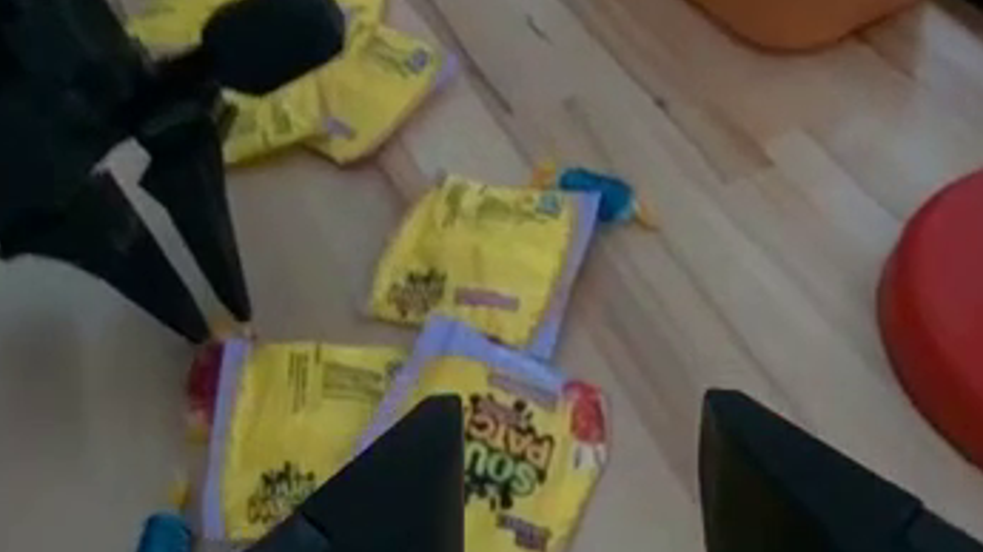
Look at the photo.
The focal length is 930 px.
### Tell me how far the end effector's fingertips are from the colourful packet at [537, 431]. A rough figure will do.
The distance from the fingertips to the colourful packet at [537, 431] is 0.21 meters.

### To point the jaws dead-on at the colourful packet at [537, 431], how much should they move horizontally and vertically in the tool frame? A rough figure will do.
Aligning the claw with the colourful packet at [537, 431] in gripper coordinates takes 0.01 meters right and 0.11 meters down.

